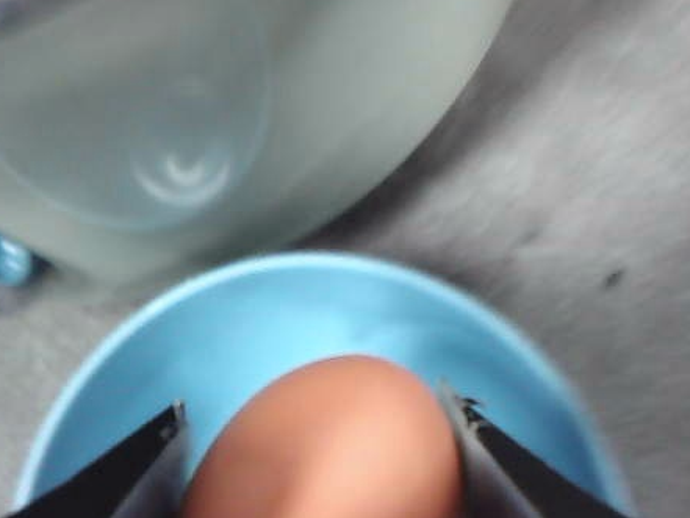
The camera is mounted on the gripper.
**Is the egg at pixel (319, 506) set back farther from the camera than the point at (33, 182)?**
no

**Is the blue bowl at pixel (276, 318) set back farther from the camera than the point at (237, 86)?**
yes

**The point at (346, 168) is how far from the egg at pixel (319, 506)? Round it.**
~9 centimetres

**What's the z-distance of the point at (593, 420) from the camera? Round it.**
~19 centimetres

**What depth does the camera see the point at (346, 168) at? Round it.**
~16 centimetres

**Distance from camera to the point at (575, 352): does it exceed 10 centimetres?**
yes

